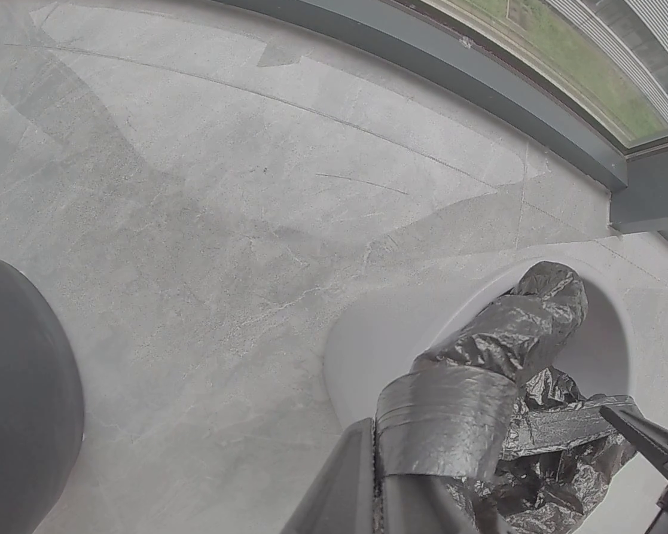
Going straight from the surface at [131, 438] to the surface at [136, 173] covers 0.303 m.
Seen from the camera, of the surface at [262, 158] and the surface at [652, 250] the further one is the surface at [652, 250].
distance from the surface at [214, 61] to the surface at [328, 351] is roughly 0.383 m
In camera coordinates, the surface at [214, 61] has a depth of 0.339 m.
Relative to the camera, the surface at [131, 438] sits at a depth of 0.304 m.
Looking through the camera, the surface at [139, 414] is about 0.308 m away.
